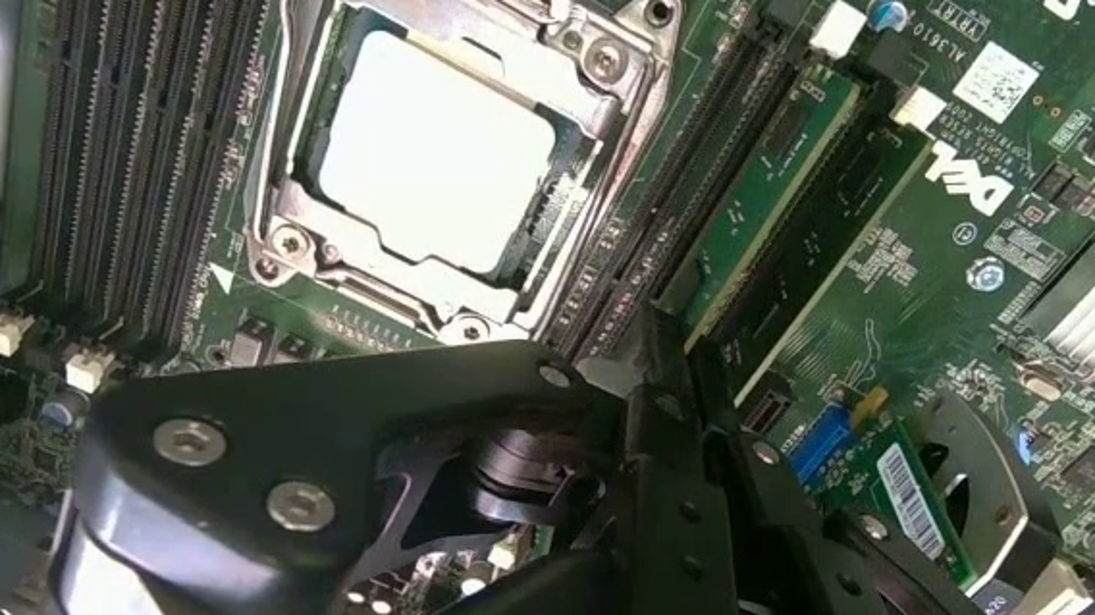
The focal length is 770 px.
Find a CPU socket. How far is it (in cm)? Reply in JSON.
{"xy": [459, 120], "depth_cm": 15.8}
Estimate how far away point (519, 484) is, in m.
0.114
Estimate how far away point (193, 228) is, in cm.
18.0
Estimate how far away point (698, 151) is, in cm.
16.3
